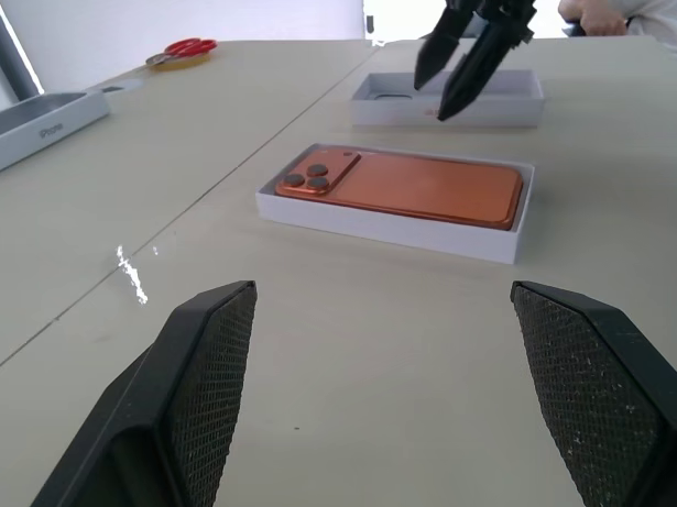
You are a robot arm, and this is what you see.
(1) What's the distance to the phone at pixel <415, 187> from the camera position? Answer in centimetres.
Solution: 28.9 cm.
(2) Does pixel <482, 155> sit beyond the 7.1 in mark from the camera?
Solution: Yes.
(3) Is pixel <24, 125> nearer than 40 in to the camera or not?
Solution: Yes.
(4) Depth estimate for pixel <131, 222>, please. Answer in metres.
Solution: 0.334 m.
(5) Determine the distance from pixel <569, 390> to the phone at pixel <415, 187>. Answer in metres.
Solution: 0.223 m.
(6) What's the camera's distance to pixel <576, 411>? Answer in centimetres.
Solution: 7.5 cm.
